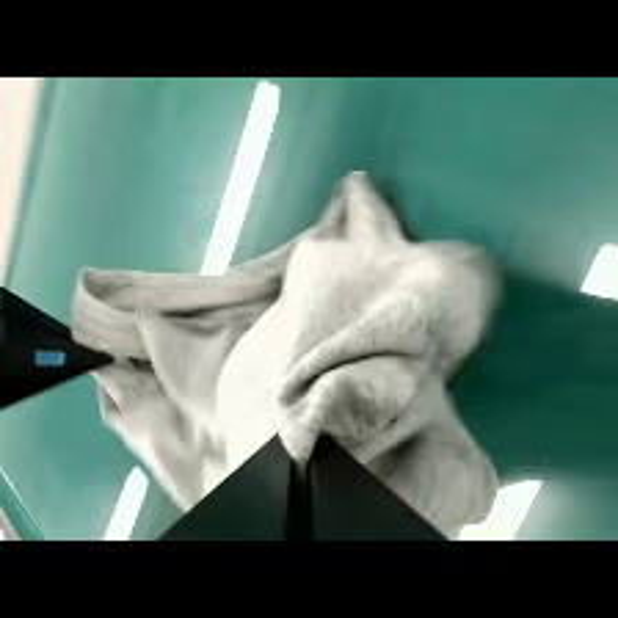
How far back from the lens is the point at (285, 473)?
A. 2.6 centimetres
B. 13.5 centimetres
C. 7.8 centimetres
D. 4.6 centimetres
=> B
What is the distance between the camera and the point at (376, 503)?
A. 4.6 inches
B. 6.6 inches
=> A
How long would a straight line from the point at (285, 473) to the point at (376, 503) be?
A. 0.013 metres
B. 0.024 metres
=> B
